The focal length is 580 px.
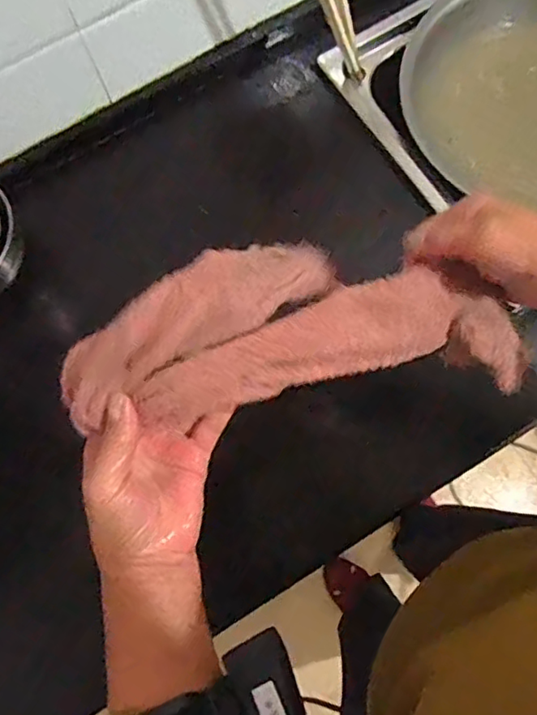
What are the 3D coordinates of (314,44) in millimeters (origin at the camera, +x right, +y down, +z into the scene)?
(56, -379, 699)

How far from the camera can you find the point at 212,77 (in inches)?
27.93

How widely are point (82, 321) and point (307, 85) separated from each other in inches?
17.38

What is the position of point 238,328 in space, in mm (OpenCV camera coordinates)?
(-19, -18, 368)

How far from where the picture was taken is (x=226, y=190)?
2.671ft

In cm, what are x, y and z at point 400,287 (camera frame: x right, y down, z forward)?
(8.6, -4.6, 37.8)

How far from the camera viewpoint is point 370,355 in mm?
389

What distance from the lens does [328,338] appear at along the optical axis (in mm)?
366

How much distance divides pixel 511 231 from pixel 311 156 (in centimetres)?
48.9

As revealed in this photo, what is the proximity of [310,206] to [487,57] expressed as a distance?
0.299m

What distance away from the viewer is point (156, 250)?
33.01 inches

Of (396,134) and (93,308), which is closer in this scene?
(396,134)

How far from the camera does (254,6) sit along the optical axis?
76.8 cm

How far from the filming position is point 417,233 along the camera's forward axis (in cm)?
39.1

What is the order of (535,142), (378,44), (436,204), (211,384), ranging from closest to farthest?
(211,384), (436,204), (378,44), (535,142)

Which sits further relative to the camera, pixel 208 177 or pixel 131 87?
pixel 208 177

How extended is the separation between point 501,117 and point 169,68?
44.7cm

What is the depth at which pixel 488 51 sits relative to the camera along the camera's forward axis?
0.756 m

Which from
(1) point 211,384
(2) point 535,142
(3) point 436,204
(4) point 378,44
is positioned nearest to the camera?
(1) point 211,384

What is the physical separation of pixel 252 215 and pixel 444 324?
1.632ft

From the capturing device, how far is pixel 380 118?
0.687 meters

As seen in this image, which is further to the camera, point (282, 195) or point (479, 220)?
point (282, 195)

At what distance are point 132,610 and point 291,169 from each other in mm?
627
